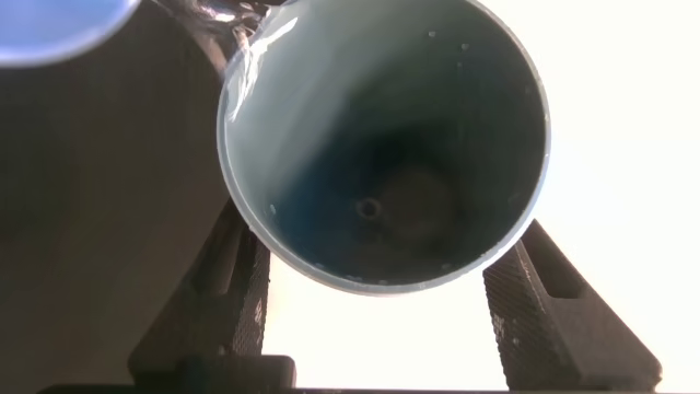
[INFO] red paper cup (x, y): Not found.
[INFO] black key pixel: Not found.
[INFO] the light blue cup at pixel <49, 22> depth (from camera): 8.8cm.
